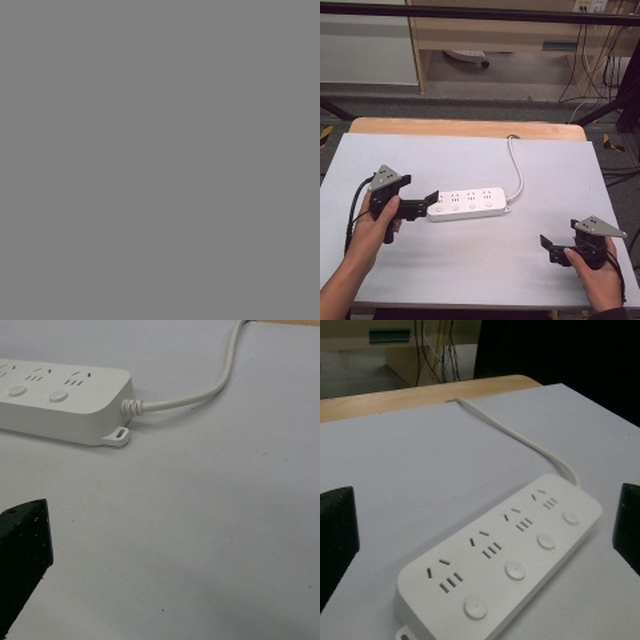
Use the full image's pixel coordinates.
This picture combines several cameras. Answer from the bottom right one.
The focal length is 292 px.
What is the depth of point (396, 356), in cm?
182.6
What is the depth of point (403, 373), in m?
1.80
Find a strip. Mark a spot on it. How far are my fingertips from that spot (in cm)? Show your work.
Where the fingertips would meet: at (480, 500), depth ≈ 11.4 cm
Strip: at (506, 555), depth ≈ 21.5 cm
Forward = object depth - fingertip depth = 21.5 - 11.4 = 10.1 cm
Right of the fingertips ≈ 2.8 cm
Down from the fingertips ≈ 4.7 cm
Total distance = √(forward² + right² + down²) = √(10.1² + 2.8² + 4.7²) = 11.5 cm
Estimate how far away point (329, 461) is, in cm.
30.7
